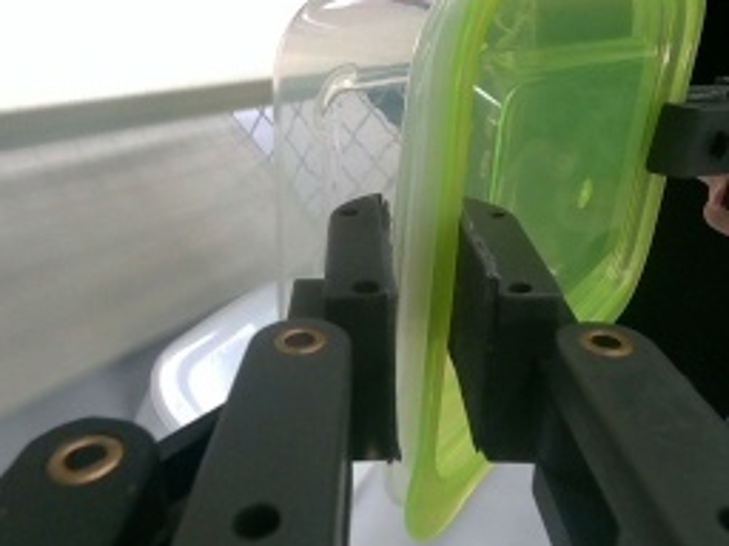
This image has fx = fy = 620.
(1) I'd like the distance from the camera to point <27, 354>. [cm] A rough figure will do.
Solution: Roughly 31 cm from the viewpoint.
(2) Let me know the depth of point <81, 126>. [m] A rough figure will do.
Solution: I'd estimate 0.42 m.
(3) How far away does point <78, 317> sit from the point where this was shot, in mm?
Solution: It's 339 mm away.
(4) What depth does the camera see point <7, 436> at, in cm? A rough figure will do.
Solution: Maybe 30 cm.
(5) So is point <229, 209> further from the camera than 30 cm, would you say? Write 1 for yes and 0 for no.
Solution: 1
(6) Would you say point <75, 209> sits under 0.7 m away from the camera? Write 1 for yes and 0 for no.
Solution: 1
